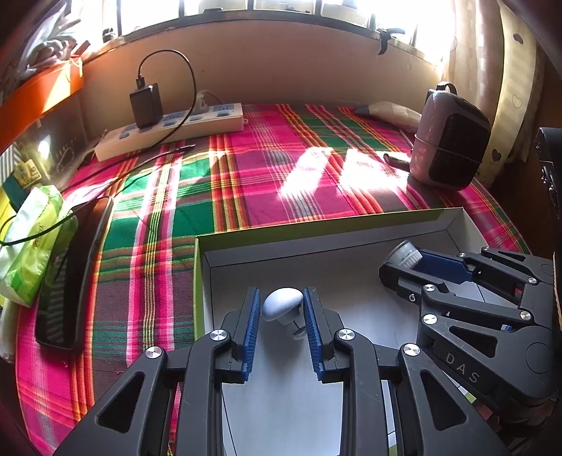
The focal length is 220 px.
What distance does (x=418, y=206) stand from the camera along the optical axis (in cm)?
20.9

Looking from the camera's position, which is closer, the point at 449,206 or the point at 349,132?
the point at 449,206

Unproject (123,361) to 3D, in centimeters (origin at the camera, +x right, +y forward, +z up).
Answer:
(-10.5, 9.7, -8.2)

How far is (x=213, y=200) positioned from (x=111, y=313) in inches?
5.19

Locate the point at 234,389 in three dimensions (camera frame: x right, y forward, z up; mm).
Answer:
(-26, 98, -85)

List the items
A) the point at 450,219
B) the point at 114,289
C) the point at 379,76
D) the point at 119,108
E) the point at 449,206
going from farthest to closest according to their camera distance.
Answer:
the point at 379,76 > the point at 119,108 > the point at 449,206 > the point at 450,219 > the point at 114,289

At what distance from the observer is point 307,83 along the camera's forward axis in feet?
1.204

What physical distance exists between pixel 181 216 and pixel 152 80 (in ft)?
1.122

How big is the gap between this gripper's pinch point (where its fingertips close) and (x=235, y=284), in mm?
32

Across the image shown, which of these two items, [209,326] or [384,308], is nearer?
[209,326]

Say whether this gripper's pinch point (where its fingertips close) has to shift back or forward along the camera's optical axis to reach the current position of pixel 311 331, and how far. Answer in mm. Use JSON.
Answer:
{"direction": "back", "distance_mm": 46}

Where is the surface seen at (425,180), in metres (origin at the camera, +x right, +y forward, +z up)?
(0.185, 0.227, 0.074)

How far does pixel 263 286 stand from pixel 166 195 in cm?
13.7

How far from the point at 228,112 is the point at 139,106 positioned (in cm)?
14.2

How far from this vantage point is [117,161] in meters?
0.241

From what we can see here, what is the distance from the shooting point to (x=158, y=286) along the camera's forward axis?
135 mm

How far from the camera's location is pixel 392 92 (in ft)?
1.321

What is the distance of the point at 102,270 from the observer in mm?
136

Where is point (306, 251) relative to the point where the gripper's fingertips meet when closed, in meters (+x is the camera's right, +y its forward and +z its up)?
(0.018, 0.023, 0.025)

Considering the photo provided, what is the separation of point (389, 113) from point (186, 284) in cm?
46.4

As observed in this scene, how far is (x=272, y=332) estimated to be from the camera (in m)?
0.122

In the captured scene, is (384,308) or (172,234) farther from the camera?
(172,234)

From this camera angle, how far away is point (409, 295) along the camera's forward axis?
11.2 centimetres

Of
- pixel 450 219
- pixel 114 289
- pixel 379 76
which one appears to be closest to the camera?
pixel 114 289

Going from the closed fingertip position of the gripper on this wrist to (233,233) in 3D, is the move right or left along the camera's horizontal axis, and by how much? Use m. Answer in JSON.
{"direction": "left", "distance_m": 0.028}

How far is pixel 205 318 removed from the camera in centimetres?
10.7

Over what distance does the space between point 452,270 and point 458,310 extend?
2.10 inches
